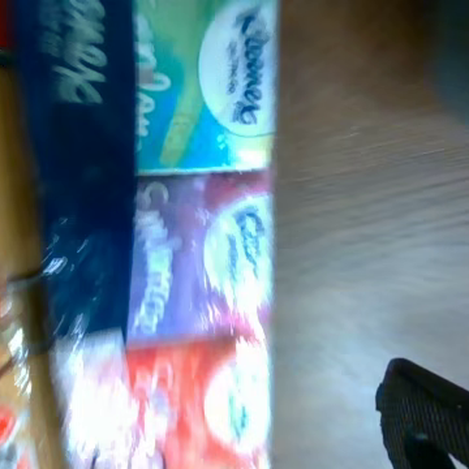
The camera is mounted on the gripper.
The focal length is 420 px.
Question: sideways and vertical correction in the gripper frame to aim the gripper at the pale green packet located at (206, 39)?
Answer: Shift 0.009 metres to the right and 0.070 metres up.

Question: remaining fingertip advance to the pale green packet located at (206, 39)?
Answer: That'd be 0.055 metres.

